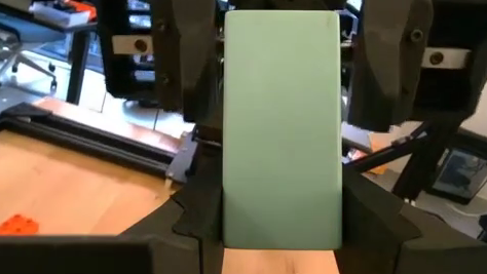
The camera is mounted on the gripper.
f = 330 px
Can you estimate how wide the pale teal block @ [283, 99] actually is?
The true width of the pale teal block @ [283, 99] is 3.0 cm.

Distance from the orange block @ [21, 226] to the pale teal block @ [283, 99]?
The vector from the pale teal block @ [283, 99] to the orange block @ [21, 226] has a length of 43.7 cm.

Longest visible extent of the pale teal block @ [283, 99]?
Tip to tip, the pale teal block @ [283, 99] measures about 6.2 cm.

